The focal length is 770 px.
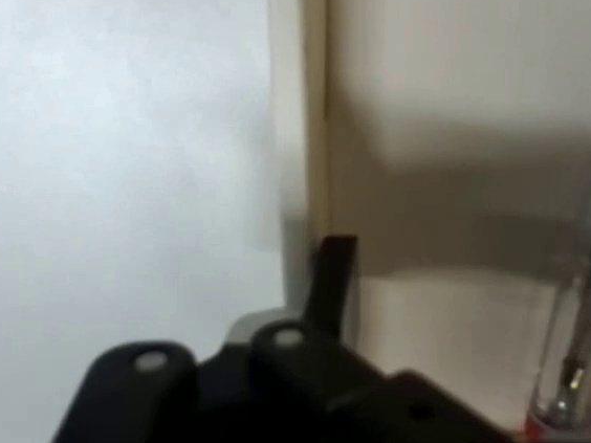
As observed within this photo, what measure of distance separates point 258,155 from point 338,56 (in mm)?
30

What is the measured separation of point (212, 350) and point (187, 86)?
0.215 ft

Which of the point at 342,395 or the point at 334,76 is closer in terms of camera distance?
the point at 342,395

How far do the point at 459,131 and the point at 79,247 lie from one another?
0.09m

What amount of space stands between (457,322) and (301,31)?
0.263 ft

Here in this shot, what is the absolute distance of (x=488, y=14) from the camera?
0.512 ft

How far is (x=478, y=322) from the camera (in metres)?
0.18

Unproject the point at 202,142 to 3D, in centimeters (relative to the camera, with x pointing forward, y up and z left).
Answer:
(17.6, 1.8, 2.0)

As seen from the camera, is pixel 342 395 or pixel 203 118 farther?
pixel 203 118

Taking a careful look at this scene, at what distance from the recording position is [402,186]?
172 millimetres

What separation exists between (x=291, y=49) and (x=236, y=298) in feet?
0.22

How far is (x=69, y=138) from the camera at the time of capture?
178mm

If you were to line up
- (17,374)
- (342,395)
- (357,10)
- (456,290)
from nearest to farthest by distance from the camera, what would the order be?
(342,395), (357,10), (456,290), (17,374)

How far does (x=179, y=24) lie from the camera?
16.7cm

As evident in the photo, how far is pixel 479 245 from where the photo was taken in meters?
0.18

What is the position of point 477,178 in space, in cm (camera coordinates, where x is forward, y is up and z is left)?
(17.0, 1.0, -4.1)

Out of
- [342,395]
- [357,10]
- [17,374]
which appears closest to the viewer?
[342,395]

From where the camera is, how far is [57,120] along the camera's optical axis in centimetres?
17.7

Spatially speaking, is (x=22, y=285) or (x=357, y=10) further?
(x=22, y=285)

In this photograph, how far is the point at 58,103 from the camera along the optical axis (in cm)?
17.6

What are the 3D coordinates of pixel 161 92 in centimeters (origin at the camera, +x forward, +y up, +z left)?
(17.2, 2.8, 2.8)

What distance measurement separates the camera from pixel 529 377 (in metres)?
0.19

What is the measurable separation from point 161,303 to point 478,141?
84 mm
